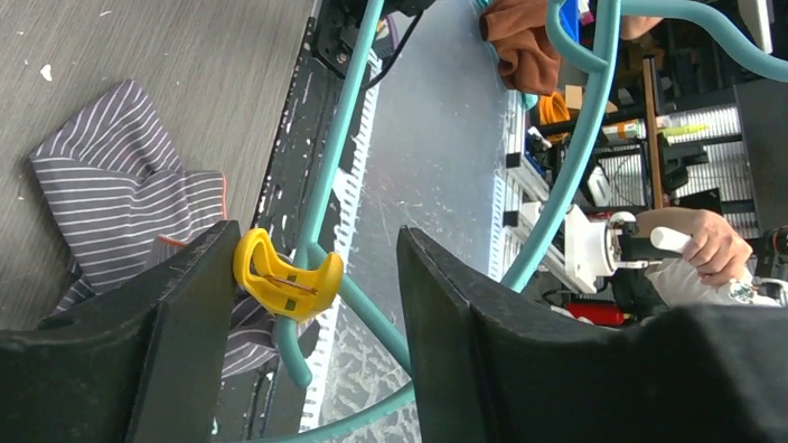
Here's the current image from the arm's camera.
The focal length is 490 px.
Q: How big is the gap between the gripper tips and the striped cloth near (127, 199)?
A: approx. 8.4 in
Q: Fingertips to the yellow clip near (294, 292): how far?
A: approx. 0.7 in
